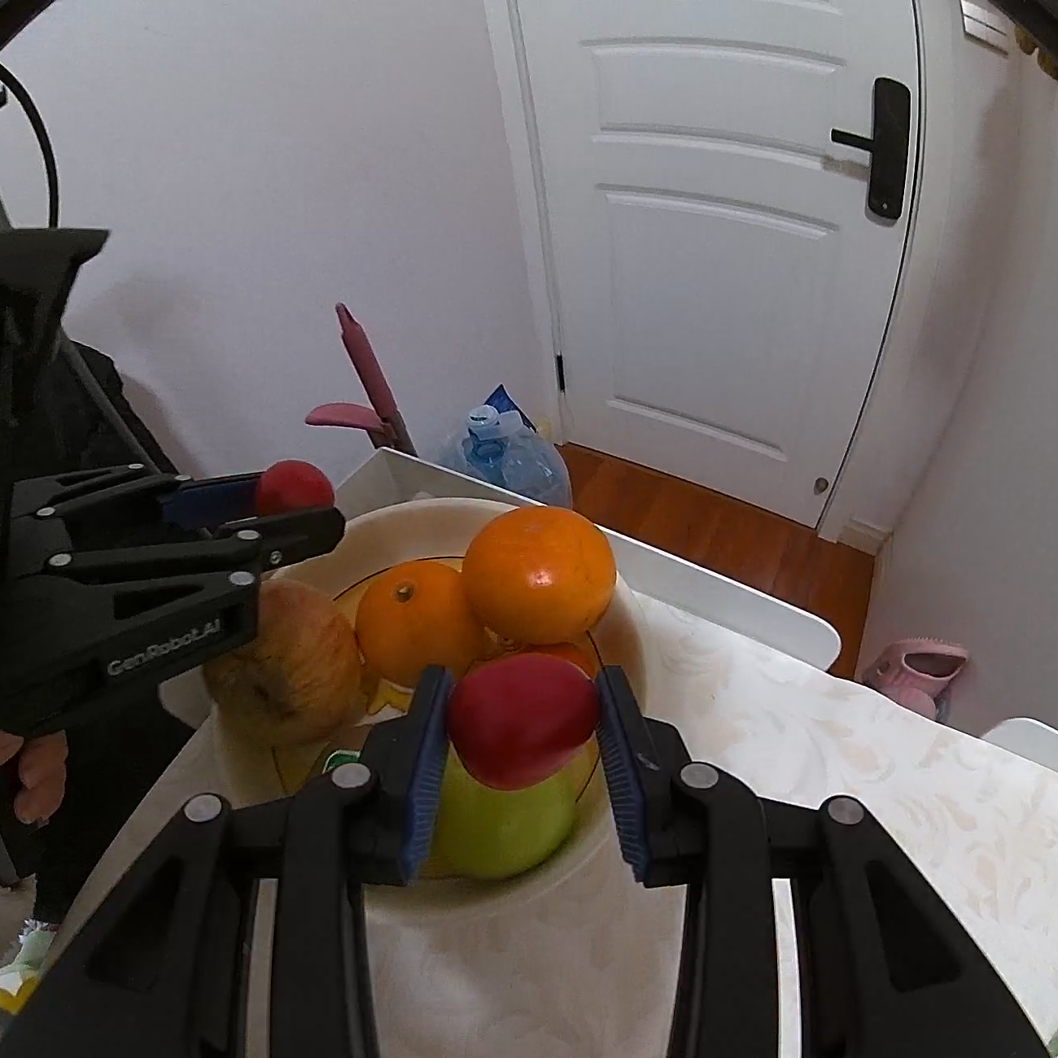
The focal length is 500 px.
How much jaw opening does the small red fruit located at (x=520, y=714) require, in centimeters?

It measures about 3.4 cm.

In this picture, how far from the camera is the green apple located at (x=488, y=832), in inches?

Maybe 5.5 in.

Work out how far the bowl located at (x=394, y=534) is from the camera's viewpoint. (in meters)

Its depth is about 0.254 m.

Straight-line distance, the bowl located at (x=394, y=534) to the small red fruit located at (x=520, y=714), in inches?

About 6.7 in.

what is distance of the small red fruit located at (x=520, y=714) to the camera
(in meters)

It's roughly 0.103 m from the lens.

